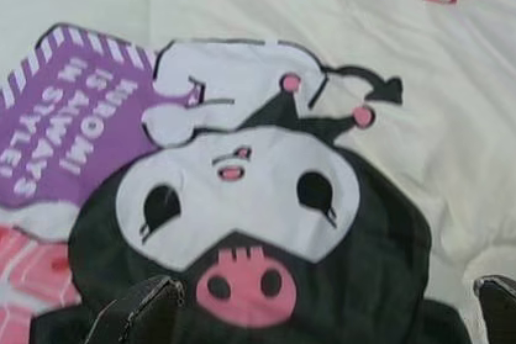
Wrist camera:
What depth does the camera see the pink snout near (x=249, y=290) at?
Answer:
The pink snout near (x=249, y=290) sits about 19.7 centimetres away.
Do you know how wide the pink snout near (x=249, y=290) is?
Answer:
The pink snout near (x=249, y=290): about 3.5 centimetres.
